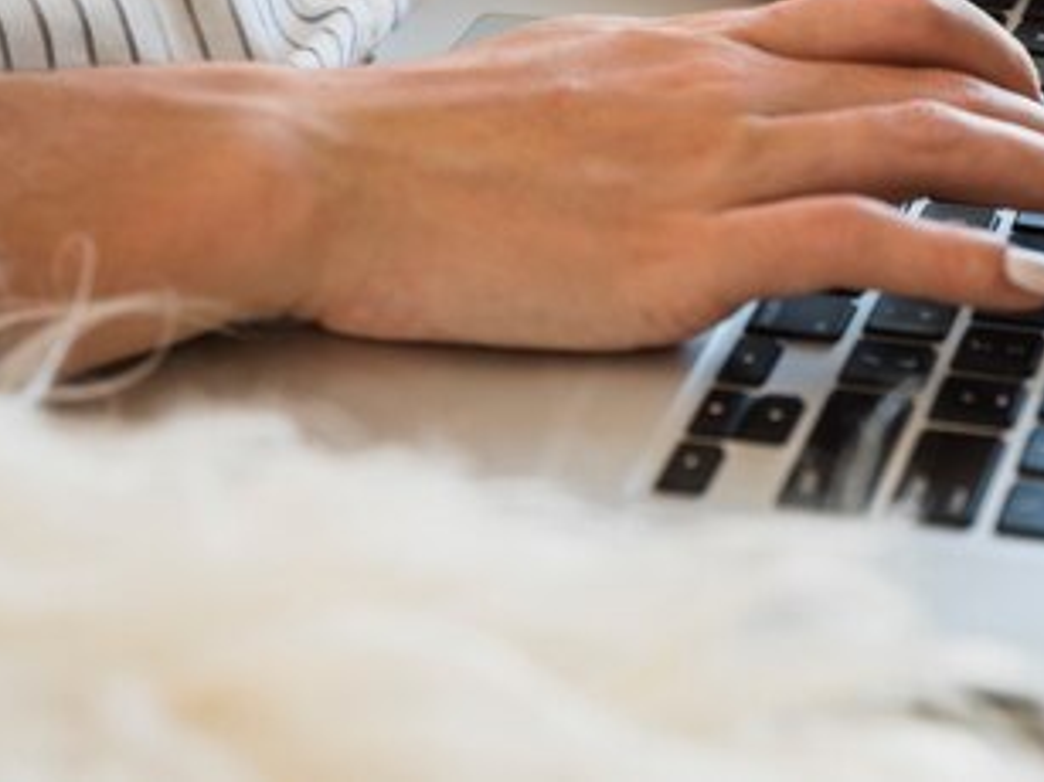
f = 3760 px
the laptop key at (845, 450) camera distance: 72.4 centimeters
